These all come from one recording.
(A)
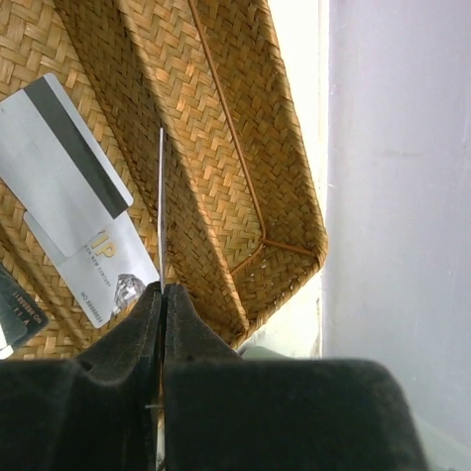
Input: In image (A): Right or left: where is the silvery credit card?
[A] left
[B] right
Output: [A] left
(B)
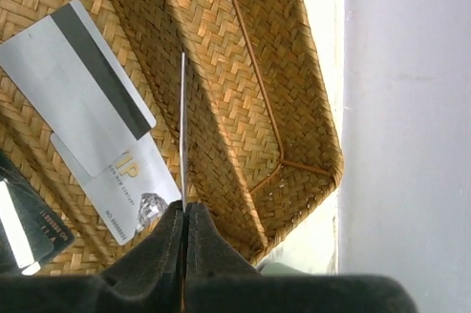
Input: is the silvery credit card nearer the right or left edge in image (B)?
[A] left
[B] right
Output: [A] left
